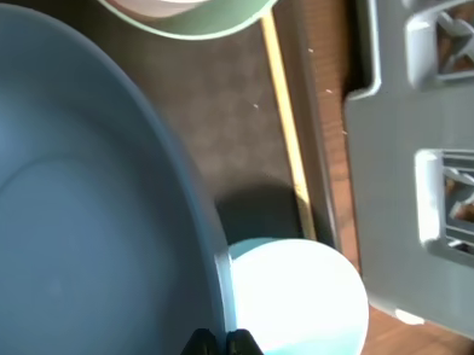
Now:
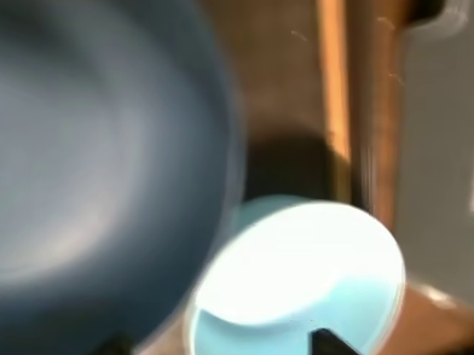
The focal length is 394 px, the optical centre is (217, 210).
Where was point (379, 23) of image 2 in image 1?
[326, 95]
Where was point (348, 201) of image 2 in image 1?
[314, 237]
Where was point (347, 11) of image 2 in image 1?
[297, 86]
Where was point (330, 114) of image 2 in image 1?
[294, 167]
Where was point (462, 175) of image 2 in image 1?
[407, 209]
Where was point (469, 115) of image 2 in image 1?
[404, 160]
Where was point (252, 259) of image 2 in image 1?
[239, 295]
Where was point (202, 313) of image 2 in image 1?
hidden
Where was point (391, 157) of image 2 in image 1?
[352, 199]
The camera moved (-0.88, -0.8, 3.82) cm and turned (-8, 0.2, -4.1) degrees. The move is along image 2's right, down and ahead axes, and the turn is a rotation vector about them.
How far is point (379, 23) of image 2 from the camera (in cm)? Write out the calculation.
In image 1: (326, 95)
Lens distortion: small
Without the rotation = (326, 95) rotated by (8, -0.2, 4.1) degrees = (340, 41)
Parallax in x = 340 − 379 = -39 px
Pixels from centre = 340 − 217 = 123 px
Depth = (focal length × move right − pixels from centre × move ahead) ÷ parallax = (394 × (-0.88) − 123 × 3.82) ÷ (-39) = (-346.72 − 469.86) ÷ (-39) = -816.58 ÷ (-39) = 20.9 cm
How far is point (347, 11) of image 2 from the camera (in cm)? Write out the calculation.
In image 1: (297, 86)
Lens distortion: small
Without the rotation = (297, 86) rotated by (8, -0.2, 4.1) degrees = (311, 29)
Parallax in x = 311 − 347 = -36 px
Pixels from centre = 311 − 217 = 94 px
Depth = (focal length × move right − pixels from centre × move ahead) ÷ parallax = (394 × (-0.88) − 94 × 3.82) ÷ (-36) = (-346.72 − 359.08) ÷ (-36) = -705.8 ÷ (-36) = 19.6 cm
